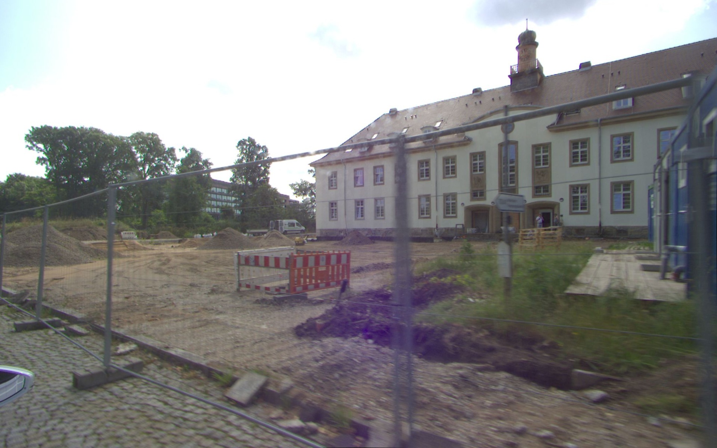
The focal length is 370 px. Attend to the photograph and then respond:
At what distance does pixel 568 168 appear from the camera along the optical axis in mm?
31858

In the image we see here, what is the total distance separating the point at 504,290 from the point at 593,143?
102 ft

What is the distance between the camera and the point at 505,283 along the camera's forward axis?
6.48m

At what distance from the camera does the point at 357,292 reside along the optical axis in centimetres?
870

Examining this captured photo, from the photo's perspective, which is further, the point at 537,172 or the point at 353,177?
the point at 353,177

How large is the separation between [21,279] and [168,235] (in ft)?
165

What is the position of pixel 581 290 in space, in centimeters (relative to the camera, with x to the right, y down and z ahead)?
(325, 84, 535)

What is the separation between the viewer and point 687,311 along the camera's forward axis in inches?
158

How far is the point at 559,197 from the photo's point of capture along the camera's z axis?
3229 centimetres

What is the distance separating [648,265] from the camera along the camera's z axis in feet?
27.3

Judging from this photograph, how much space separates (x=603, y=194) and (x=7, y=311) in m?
36.0

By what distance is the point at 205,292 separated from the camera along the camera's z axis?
10159 millimetres

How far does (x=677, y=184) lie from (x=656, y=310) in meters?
3.87

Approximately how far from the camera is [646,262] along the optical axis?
884 cm

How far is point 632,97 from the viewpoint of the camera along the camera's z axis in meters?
1.40

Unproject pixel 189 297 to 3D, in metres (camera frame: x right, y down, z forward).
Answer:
(-4.44, 1.68, 9.58)

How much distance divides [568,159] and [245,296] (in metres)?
31.8

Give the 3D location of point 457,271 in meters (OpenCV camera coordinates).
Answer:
(2.24, 0.89, 8.36)

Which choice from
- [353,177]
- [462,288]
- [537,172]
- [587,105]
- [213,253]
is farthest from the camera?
[353,177]

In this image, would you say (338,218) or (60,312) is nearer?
(60,312)

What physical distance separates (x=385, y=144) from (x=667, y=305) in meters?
4.37

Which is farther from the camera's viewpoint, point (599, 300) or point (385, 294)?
point (385, 294)

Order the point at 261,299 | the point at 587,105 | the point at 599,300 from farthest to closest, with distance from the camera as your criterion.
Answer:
the point at 261,299, the point at 599,300, the point at 587,105
